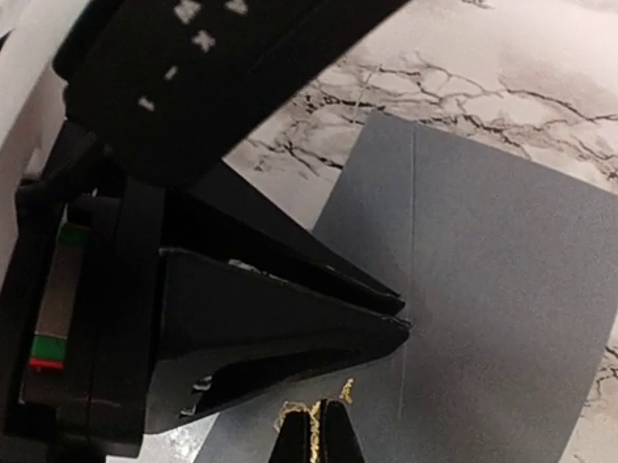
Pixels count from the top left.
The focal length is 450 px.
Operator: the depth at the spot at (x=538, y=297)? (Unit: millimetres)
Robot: I'd estimate 134 mm.
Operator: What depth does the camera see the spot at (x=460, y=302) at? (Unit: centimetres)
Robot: Approximately 14.0 cm.
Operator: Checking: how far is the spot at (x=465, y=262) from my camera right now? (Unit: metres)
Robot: Depth: 0.143 m.
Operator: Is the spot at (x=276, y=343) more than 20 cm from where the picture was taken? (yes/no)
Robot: No
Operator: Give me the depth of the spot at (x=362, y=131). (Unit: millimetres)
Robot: Its depth is about 168 mm.
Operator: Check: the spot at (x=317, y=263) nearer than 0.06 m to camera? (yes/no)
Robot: No
